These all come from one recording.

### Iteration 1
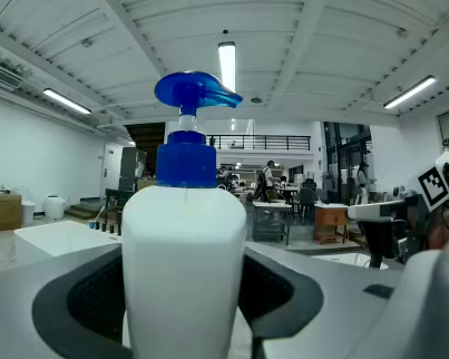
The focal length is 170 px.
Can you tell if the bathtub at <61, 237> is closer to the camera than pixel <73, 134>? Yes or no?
yes
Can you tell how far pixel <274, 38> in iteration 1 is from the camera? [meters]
1.73 metres
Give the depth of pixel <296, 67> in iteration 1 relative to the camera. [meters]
2.07 metres

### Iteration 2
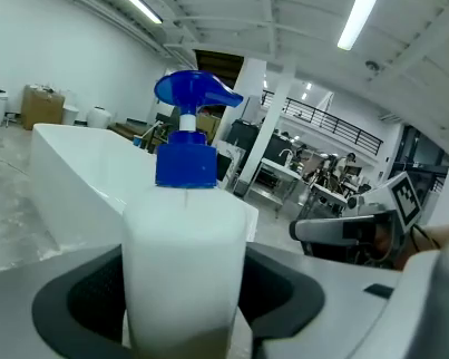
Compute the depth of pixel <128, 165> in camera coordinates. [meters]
1.18 metres
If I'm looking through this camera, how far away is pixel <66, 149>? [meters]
0.89 metres
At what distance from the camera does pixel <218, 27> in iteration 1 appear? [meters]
1.52 metres
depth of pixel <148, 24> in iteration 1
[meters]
1.32 metres
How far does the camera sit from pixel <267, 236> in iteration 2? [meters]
2.28 metres
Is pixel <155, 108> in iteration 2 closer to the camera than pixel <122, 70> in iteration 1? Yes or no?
no
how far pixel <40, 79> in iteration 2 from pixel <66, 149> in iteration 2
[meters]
2.73 metres
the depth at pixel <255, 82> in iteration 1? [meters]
2.75 metres
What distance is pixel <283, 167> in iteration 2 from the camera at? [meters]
2.99 metres
